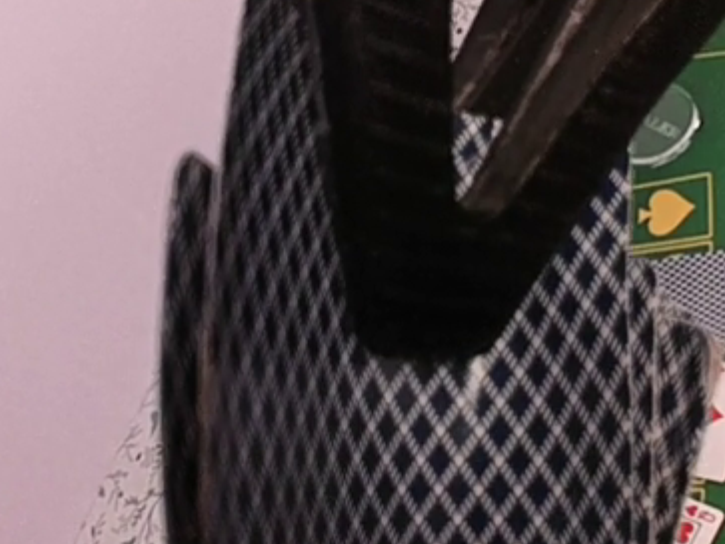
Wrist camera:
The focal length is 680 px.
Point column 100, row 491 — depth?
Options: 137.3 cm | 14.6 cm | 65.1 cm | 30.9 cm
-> 65.1 cm
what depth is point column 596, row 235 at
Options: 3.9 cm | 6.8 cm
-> 6.8 cm
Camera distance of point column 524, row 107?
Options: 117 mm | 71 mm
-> 71 mm
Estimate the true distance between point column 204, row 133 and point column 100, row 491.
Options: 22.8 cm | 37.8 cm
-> 37.8 cm
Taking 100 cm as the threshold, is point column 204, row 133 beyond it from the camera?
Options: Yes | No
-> No
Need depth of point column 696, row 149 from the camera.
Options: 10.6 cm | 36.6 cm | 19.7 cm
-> 36.6 cm
